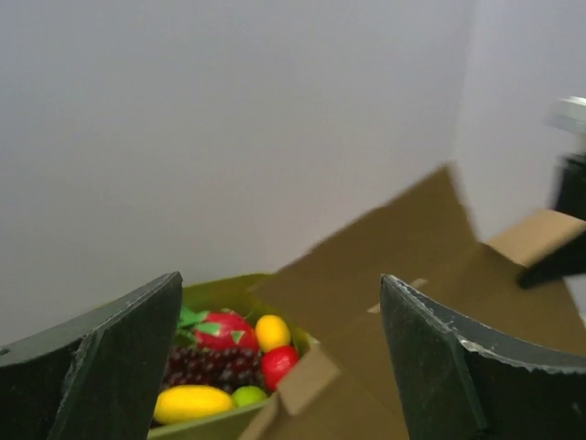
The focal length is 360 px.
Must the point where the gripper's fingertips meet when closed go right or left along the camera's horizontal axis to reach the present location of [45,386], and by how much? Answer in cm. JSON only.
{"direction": "left", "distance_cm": 4.0}

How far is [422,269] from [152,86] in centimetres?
47.1

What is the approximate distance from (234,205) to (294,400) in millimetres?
451

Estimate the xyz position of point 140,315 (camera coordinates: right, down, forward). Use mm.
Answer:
(-48, 28, 108)

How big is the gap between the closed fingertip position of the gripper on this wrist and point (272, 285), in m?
0.13

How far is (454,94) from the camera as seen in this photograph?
2.967ft

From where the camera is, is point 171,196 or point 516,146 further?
point 516,146

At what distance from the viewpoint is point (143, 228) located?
620mm

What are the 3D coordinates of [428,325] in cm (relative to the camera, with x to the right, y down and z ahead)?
(3.4, 2.7, 9.4)

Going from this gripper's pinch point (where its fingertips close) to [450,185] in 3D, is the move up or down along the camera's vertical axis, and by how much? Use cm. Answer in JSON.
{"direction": "up", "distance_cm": 5.3}

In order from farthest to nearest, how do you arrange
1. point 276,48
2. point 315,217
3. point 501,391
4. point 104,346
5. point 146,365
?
point 315,217
point 276,48
point 146,365
point 104,346
point 501,391

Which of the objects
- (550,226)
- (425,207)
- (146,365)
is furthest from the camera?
(550,226)

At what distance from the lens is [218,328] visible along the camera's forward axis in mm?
635

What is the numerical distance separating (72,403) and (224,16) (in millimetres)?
598

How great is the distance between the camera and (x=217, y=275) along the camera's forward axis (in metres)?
0.74

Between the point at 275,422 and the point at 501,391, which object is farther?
the point at 275,422

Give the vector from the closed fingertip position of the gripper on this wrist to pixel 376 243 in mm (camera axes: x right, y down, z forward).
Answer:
(70, -8, 134)

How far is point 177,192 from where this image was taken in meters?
0.63

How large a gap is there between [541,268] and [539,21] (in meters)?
0.64

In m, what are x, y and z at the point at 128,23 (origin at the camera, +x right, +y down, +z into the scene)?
(-0.236, -0.277, 0.490)

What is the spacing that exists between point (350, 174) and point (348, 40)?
0.919ft

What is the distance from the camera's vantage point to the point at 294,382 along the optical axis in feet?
1.05

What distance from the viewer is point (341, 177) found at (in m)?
0.81

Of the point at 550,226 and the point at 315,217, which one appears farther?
the point at 315,217

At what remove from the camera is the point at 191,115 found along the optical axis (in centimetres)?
58.5

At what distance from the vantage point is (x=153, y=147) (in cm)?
57.3

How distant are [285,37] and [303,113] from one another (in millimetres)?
139
